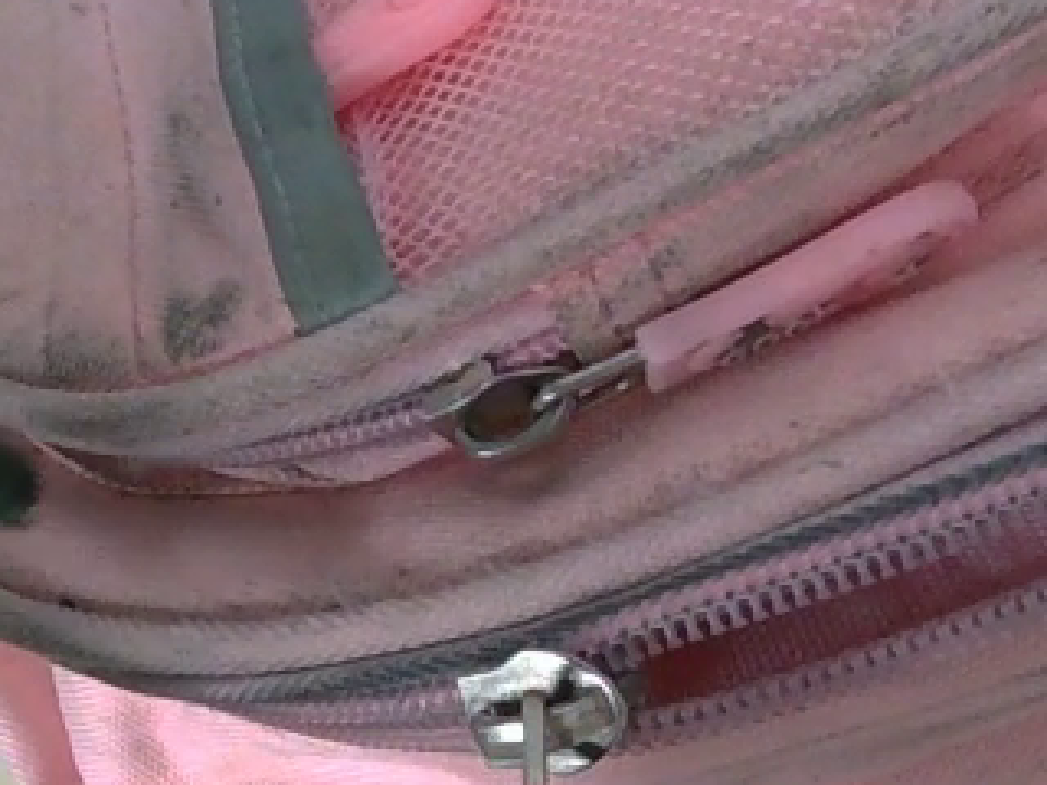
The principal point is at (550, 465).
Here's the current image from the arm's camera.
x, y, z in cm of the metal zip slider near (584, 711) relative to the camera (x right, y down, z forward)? [0.3, 2.1, 10.7]
